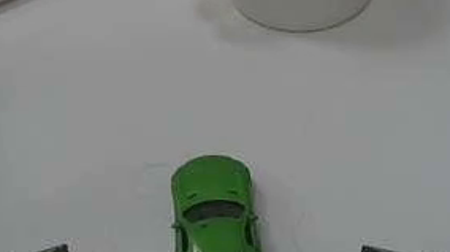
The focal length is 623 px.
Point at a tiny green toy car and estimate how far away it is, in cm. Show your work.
Location: (213, 229)
Edges: (175, 234), (257, 229)
Size in pixels = √((257 - 175)² + (234 - 229)²) = 82 px
Real size ≈ 3.6 cm
Distance = focal length × real size / size in pixels = 623 × 3.6 / 82 = 27.4 cm
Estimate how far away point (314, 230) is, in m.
0.287
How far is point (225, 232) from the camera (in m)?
0.262
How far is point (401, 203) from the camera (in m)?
0.292
